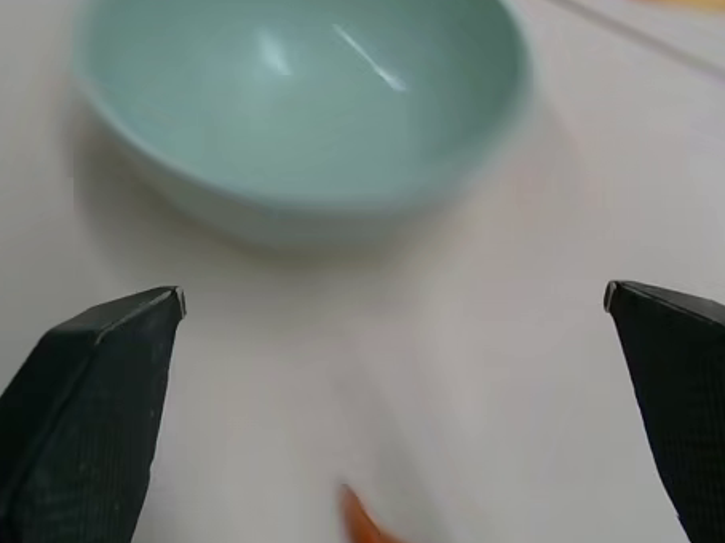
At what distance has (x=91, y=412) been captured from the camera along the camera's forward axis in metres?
0.07

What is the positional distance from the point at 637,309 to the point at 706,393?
0.87 inches

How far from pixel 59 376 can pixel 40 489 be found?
0.041 ft

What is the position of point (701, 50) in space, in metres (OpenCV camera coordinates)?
(0.175, -0.114, 0.316)

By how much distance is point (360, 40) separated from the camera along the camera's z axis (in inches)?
9.45

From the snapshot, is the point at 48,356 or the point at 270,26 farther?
the point at 270,26

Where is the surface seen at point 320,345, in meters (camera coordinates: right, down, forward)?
(-0.013, 0.023, 0.193)

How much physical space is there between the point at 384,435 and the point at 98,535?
0.12 meters

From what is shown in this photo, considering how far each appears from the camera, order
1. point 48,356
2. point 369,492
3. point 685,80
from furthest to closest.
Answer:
point 685,80, point 369,492, point 48,356

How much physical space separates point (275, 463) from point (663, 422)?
11.2cm

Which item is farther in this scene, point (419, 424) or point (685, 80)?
point (685, 80)

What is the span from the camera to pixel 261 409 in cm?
18.0

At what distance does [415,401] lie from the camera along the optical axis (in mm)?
186

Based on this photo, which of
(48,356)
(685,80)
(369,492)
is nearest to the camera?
(48,356)

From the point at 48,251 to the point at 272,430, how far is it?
9.2 centimetres

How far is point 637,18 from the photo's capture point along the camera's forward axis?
0.33m

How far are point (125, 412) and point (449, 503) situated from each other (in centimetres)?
11.4

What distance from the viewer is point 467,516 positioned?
168mm

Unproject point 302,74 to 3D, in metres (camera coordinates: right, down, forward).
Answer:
(-0.023, -0.075, 0.238)

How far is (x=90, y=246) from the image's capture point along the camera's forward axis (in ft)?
0.66

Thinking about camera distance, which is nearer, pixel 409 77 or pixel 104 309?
pixel 104 309

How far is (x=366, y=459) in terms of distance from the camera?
6.90 inches

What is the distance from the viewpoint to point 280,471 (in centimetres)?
17.1
